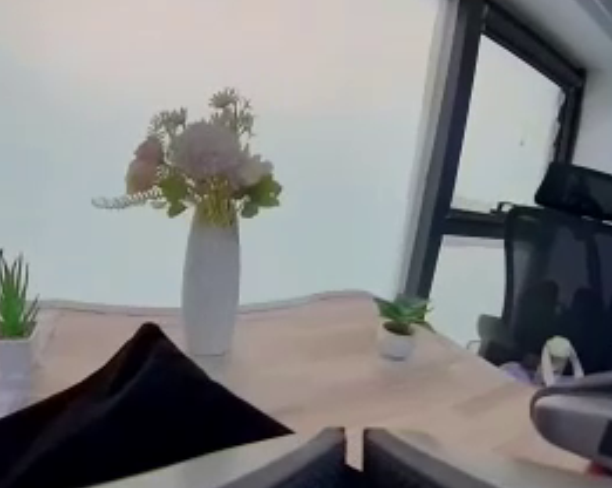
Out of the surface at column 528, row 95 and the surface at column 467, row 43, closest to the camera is the surface at column 467, row 43.
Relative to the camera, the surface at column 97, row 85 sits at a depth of 31.7 inches.
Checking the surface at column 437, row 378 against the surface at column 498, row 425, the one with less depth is the surface at column 498, row 425.
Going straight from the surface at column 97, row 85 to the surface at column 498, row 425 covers 42.4 inches.
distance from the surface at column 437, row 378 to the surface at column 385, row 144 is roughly 35.3 inches
